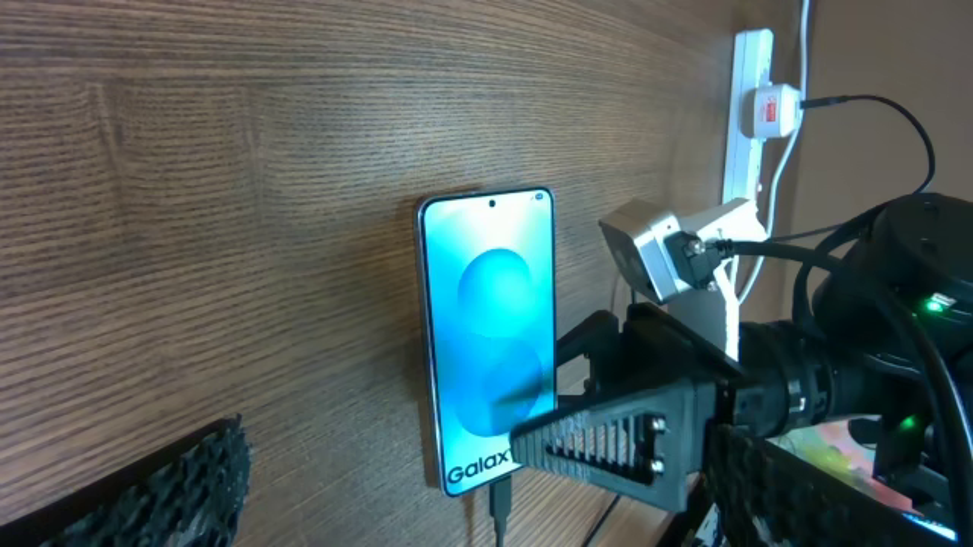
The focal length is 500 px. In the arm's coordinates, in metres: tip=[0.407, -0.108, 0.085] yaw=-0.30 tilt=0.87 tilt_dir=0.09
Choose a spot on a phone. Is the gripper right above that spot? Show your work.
Phone: pixel (484, 233)
Going straight down, the gripper lands at: (257, 342)
Gap right in the image ≈ 0.090 m
Gap up in the image ≈ 0.033 m
Image right, in the arm's axes = (cos(yaw), sin(yaw)) = (cos(-0.30), sin(-0.30)) = (0.955, -0.296)
Image up, in the arm's axes = (-sin(yaw), cos(yaw)) = (0.296, 0.955)
Move = gap right × image right + gap up × image up = 0.090 × (0.955, -0.296) + 0.033 × (0.296, 0.955) = (0.096, 0.005) m
Goal = tip + move = (0.407, -0.108) + (0.096, 0.005) = (0.503, -0.103) m
Length of the move = √(0.096² + 0.005²) = 0.096 m
Lined up (within 0.02 m)? 0.096 ≥ 0.02, so no
